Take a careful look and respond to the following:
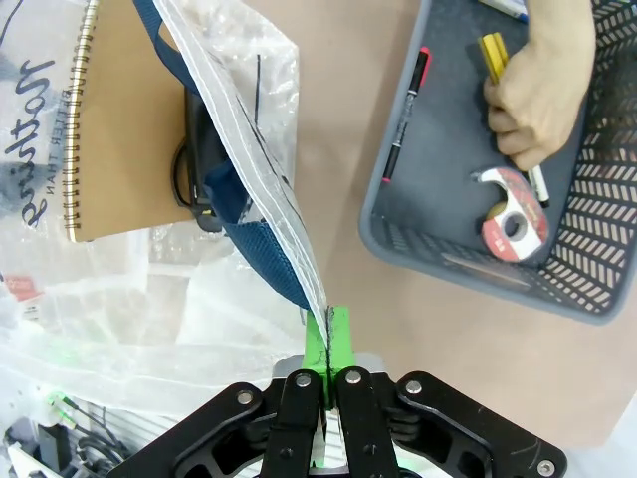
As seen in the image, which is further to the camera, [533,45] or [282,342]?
[282,342]

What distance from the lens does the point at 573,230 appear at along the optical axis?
301mm

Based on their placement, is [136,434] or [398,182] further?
[136,434]

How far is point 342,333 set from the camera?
128mm

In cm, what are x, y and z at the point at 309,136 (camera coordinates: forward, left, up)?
(33.1, 1.0, 10.3)

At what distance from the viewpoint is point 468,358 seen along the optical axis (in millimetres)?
358

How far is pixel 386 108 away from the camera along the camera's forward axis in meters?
0.320

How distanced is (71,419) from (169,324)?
19.21 inches

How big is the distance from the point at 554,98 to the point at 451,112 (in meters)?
0.108

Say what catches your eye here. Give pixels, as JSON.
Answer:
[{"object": "pen", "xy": [405, 116]}]

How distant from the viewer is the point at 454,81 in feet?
1.015

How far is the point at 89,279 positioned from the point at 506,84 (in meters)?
0.464

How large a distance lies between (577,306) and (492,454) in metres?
0.249

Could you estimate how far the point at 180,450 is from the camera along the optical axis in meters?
0.075

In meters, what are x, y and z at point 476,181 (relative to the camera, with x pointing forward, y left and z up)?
(0.325, -0.153, 0.062)

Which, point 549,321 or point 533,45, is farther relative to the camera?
point 549,321

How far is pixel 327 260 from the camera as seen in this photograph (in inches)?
13.74

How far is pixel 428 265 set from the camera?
8.45 inches
